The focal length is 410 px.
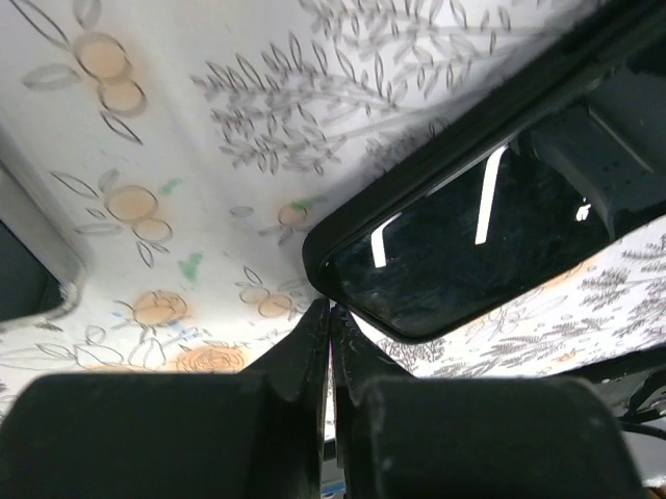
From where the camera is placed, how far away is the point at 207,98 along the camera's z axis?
0.296 feet

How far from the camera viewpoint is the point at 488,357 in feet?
0.702

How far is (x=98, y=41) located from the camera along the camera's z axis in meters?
0.078

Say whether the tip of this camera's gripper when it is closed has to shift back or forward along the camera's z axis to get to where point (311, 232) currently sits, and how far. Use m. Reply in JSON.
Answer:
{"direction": "back", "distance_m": 0.025}

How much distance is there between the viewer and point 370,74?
94mm

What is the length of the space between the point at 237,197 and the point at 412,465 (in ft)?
0.303

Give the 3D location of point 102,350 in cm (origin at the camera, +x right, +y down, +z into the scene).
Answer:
(-8.4, 3.5, 14.6)

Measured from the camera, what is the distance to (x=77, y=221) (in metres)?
0.106

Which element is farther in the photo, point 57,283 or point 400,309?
point 400,309

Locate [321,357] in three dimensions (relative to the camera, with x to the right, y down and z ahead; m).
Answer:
(-0.003, 0.024, 0.092)

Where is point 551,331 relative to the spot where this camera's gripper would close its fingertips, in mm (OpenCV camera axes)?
(113, 21, 58)

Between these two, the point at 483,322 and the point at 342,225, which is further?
the point at 483,322

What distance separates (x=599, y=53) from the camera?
0.091 m

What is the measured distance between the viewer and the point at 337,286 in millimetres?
131

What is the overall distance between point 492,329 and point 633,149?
0.105 metres

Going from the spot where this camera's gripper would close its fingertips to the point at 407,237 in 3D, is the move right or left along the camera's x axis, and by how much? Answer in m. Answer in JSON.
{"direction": "right", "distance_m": 0.023}

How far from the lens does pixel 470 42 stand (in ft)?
0.306

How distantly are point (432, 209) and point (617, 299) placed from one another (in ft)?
0.476

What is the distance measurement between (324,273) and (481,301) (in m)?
0.067

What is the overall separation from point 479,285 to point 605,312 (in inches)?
4.17

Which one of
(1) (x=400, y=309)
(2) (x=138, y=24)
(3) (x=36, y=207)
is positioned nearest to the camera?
(2) (x=138, y=24)

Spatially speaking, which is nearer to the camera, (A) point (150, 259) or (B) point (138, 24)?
(B) point (138, 24)

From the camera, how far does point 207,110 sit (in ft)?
0.303

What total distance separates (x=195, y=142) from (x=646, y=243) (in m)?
0.180

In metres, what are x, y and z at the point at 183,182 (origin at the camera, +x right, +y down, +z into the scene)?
(-0.039, -0.018, 0.104)

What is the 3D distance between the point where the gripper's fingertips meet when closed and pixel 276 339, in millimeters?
29

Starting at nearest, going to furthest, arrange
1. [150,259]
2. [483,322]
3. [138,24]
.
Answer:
[138,24] → [150,259] → [483,322]
